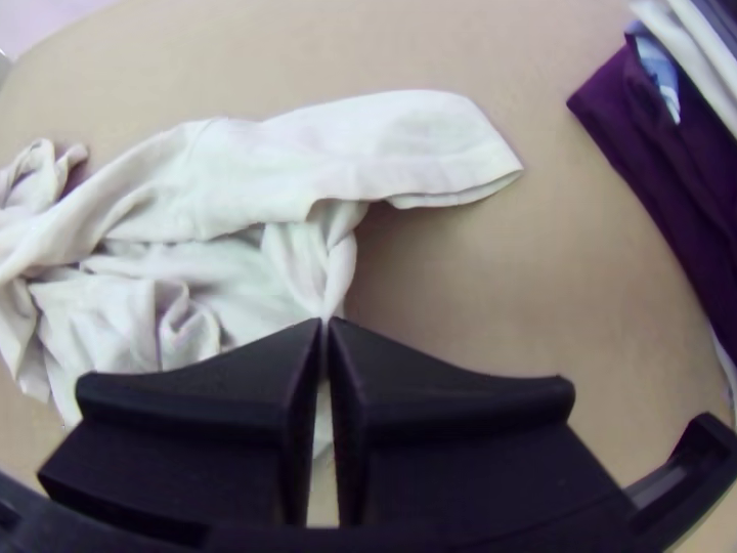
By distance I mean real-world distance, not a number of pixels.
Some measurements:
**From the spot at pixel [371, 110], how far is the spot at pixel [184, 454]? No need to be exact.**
About 17 cm.

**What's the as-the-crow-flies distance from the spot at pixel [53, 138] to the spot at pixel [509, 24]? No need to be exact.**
About 44 cm.

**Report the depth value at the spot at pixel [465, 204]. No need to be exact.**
About 18 cm.

